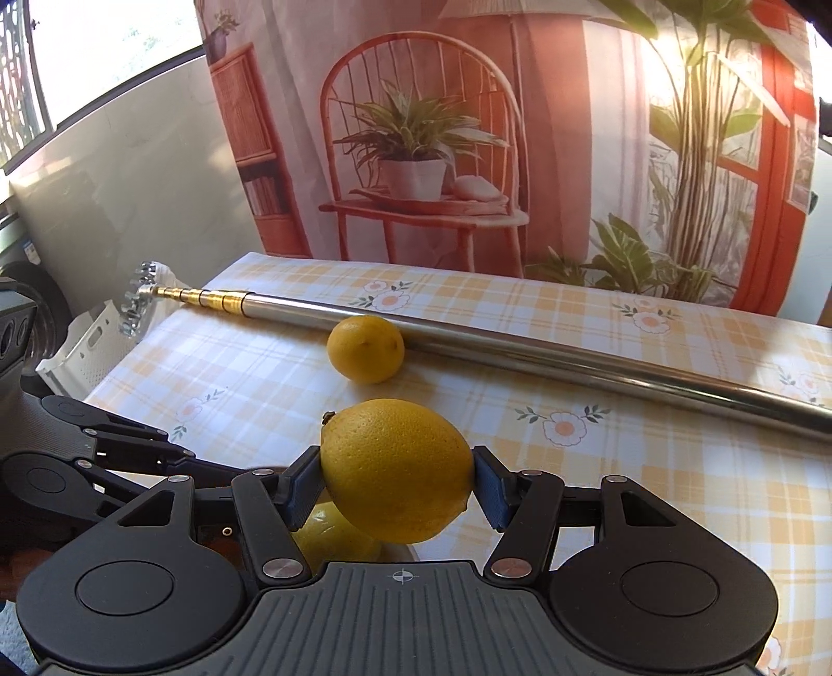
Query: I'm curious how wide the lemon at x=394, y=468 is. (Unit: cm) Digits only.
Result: 4.9
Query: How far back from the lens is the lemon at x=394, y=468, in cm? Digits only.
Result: 11.4
